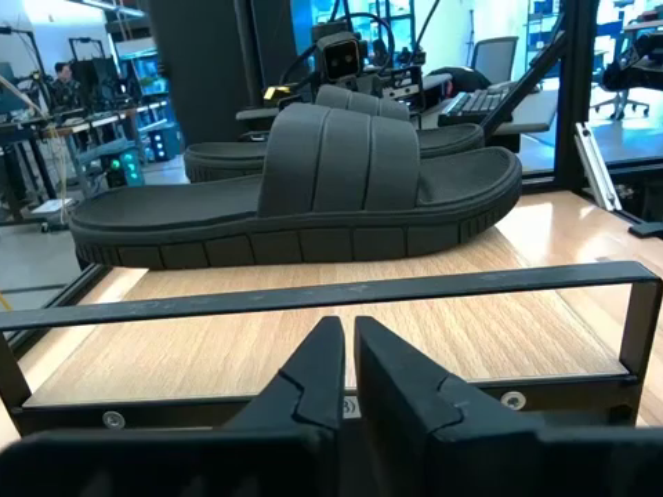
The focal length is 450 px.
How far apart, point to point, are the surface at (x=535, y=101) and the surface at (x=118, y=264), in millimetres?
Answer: Around 940 mm
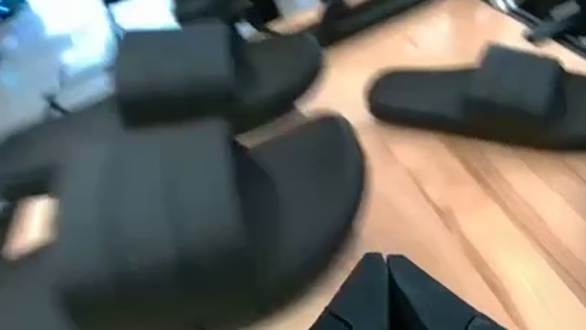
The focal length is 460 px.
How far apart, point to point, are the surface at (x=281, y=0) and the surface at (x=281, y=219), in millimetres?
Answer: Around 841 mm
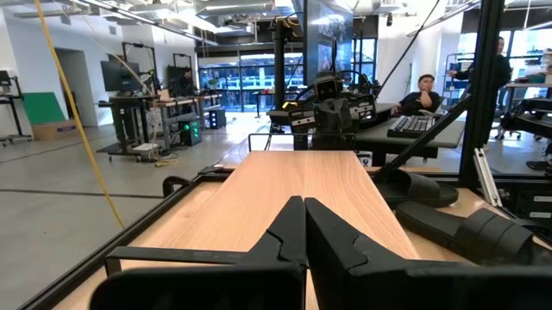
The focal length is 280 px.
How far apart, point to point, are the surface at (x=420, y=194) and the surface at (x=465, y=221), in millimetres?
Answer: Around 149 mm
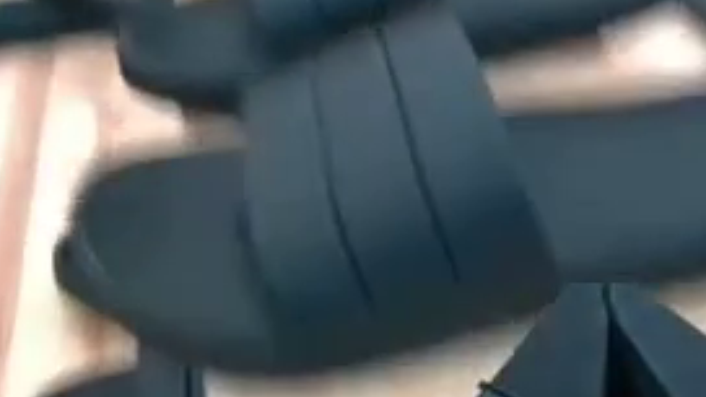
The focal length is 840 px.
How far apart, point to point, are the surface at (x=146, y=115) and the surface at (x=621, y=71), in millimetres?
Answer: Around 367 mm
